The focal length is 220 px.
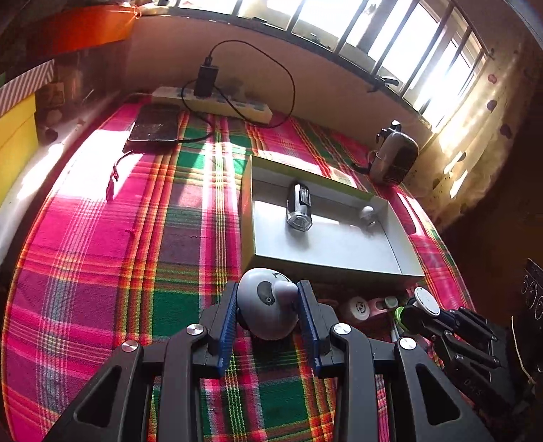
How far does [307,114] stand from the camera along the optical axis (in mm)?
574

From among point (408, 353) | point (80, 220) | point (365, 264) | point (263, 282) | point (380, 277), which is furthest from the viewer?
point (365, 264)

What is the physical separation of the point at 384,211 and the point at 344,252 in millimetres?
140

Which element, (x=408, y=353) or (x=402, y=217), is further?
(x=402, y=217)

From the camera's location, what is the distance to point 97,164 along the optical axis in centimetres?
20.6

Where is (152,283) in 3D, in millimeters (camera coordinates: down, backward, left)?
(50, -153, 96)

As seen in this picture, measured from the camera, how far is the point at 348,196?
324 mm

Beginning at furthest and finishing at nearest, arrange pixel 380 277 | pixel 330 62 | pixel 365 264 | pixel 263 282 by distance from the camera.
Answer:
1. pixel 330 62
2. pixel 365 264
3. pixel 380 277
4. pixel 263 282

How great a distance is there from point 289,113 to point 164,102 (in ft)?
1.120

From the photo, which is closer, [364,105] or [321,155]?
[321,155]

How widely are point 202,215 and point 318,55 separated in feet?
1.669

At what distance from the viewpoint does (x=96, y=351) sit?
0.323 feet

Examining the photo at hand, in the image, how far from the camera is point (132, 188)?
0.207 m

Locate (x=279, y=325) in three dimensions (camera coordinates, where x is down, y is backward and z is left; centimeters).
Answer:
(5.4, -10.5, -0.4)

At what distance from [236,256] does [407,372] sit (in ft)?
0.567

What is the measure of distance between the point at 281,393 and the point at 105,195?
0.250 m

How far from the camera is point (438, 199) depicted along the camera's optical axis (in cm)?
72.7

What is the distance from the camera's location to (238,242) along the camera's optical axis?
0.214 m

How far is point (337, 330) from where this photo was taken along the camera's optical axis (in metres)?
0.075

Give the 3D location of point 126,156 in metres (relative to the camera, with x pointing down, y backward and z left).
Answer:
(-0.085, -0.231, 0.184)

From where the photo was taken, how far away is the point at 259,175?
28.4 cm

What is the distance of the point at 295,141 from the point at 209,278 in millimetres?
353

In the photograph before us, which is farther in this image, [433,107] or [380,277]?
[433,107]
